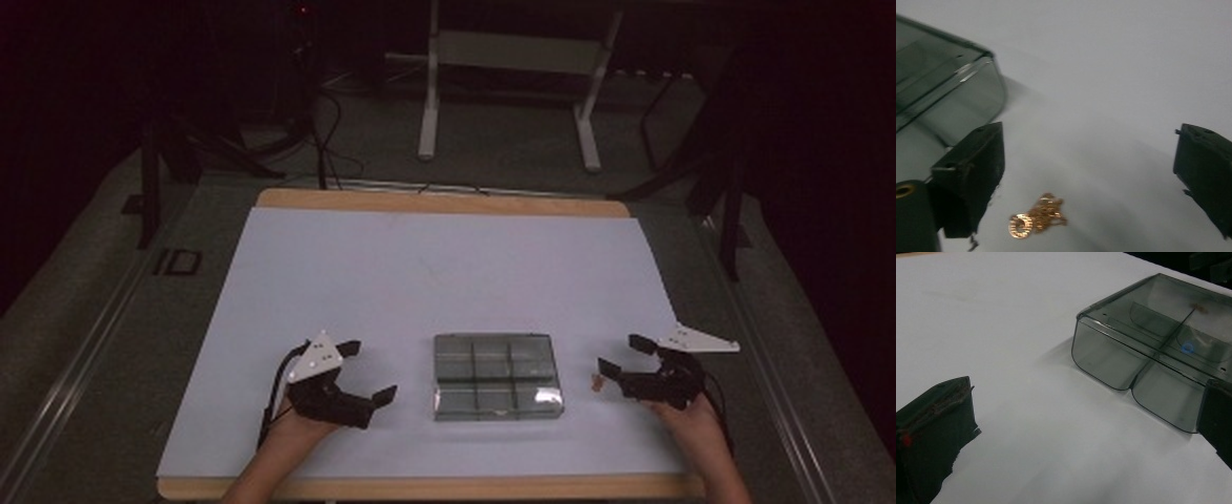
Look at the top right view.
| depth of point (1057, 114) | 7.1 inches |
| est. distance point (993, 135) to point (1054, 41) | 7.5 inches |
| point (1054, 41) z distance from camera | 9.8 inches |
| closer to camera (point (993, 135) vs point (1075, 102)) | point (993, 135) |
